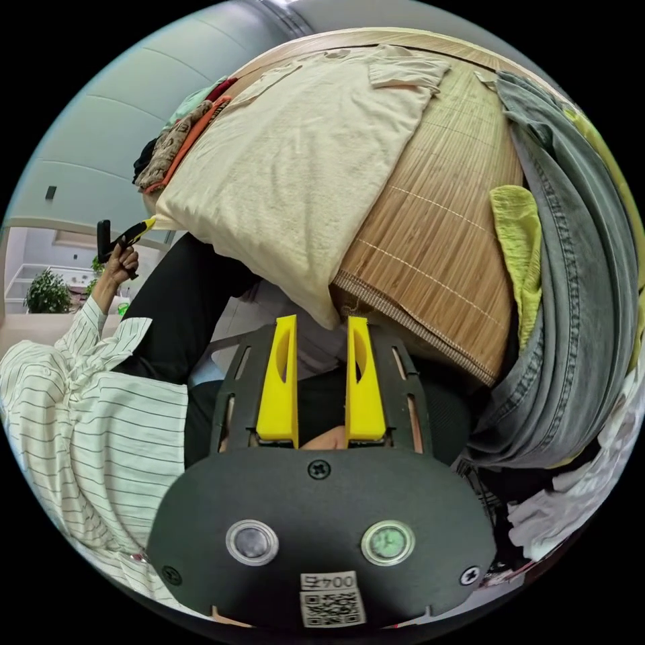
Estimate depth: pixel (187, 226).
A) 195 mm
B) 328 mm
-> B)
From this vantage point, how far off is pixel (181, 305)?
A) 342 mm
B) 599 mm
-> A)
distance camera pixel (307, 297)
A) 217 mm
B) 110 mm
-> A)
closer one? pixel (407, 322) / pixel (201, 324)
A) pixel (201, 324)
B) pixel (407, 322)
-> B)
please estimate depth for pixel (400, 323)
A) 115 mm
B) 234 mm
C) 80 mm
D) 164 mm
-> D)
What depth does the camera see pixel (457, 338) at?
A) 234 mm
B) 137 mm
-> B)
